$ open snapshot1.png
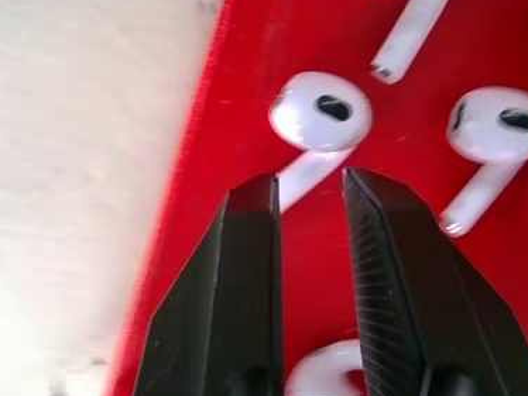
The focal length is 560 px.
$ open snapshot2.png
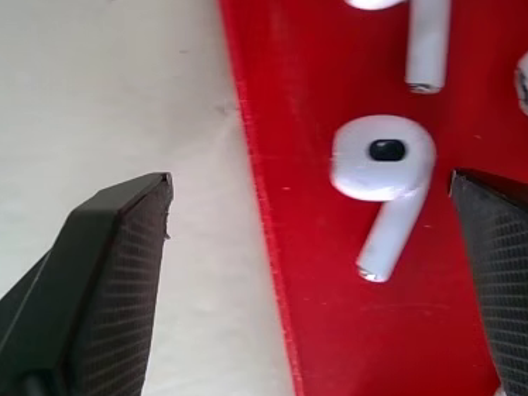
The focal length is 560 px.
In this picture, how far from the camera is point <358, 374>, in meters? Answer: 0.116 m
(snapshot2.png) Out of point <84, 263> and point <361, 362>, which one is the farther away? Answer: point <361, 362>
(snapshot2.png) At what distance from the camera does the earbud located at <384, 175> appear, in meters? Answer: 0.095 m
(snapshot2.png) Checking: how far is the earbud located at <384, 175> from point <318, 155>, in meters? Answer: 0.018 m
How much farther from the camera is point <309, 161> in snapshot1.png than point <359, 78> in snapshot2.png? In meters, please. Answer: 0.020 m
